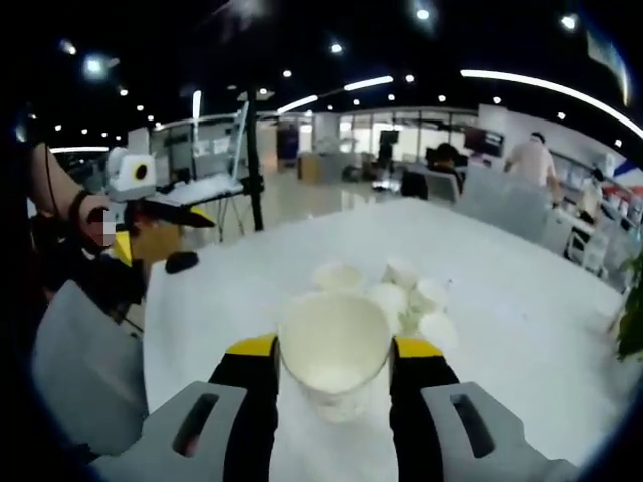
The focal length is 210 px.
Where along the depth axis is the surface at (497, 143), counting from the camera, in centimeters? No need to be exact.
192 centimeters.

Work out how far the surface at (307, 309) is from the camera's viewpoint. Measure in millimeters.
129 millimeters.

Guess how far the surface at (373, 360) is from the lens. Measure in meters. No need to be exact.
0.10 meters.

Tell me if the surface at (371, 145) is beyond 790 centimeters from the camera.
No.

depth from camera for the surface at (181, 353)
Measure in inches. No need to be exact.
9 inches.

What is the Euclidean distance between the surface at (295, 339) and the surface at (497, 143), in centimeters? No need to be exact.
316 centimeters.

